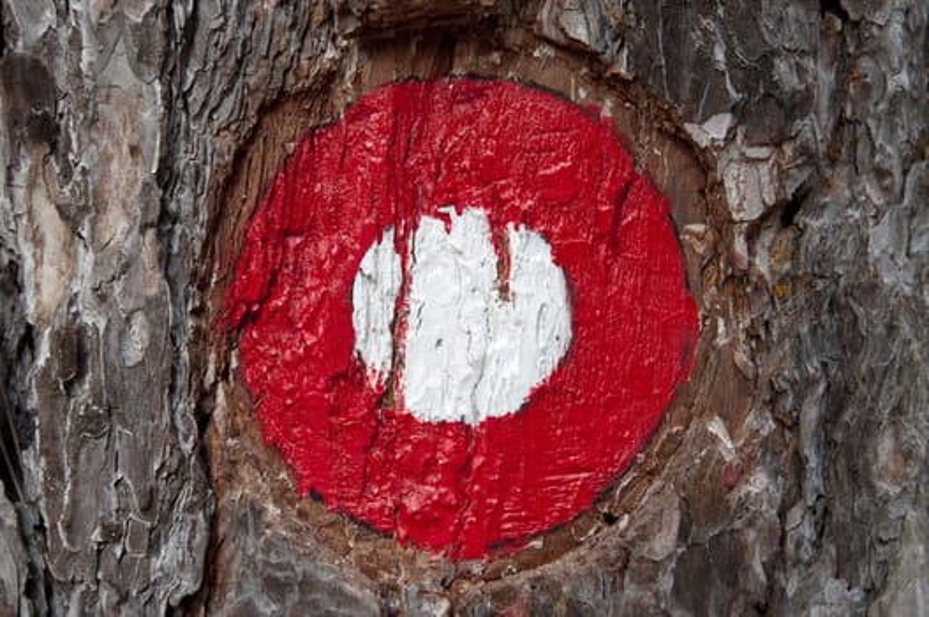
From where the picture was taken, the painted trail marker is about thirty-six centimetres away.
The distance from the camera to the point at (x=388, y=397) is thirty-six centimetres.
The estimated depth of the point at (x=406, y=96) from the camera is thirty-five centimetres.
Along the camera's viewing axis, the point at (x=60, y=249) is thirty-five centimetres out.
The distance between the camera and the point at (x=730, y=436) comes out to thirty-six centimetres.
